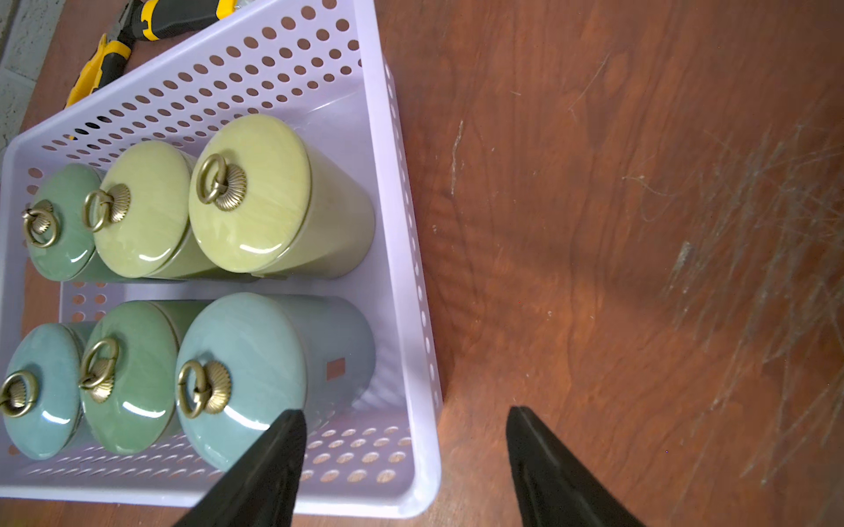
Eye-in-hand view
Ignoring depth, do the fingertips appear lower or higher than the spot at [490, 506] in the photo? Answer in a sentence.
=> The fingertips are higher in the photo.
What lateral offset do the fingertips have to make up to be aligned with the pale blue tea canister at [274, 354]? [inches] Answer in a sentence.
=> Measured sideways from the fingers, the position of the pale blue tea canister at [274, 354] is 2.4 inches to the left.
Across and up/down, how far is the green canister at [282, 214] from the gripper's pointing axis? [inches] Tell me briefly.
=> It's 2.4 inches to the left and 1.7 inches up.
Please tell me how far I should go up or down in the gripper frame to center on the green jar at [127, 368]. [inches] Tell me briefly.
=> It's 1.3 inches down in the gripper's frame.
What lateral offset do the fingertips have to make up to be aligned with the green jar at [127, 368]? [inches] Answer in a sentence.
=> Measured sideways from the fingers, the position of the green jar at [127, 368] is 6.1 inches to the left.
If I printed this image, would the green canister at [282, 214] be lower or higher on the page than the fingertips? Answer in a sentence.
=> The green canister at [282, 214] is higher in the image.
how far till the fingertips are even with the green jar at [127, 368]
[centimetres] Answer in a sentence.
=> The axial distance from the jaws to the green jar at [127, 368] is 5.5 centimetres.
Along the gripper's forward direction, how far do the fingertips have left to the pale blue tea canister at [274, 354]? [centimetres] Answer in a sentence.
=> In the gripper's forward direction, the gap from the tips to the pale blue tea canister at [274, 354] measures 3.8 centimetres.
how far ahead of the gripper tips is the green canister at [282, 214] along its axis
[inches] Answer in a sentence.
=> In the gripper's forward direction, the gap from the tips to the green canister at [282, 214] measures 2.9 inches.
